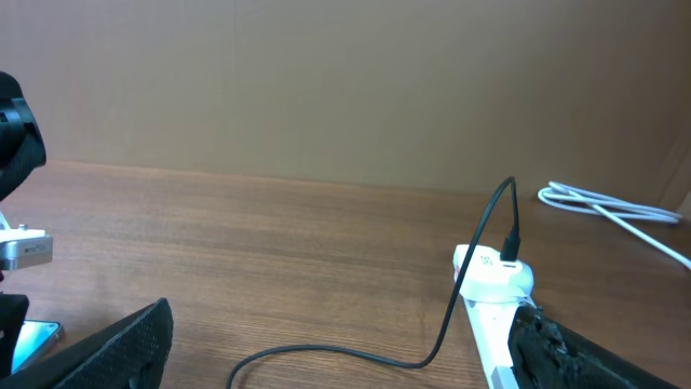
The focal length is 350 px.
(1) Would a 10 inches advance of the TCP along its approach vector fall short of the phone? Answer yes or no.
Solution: no
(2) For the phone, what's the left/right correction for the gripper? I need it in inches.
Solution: I'd say 10.2 inches to the left.
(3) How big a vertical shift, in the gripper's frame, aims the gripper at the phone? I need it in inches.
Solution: Move 6.3 inches down.
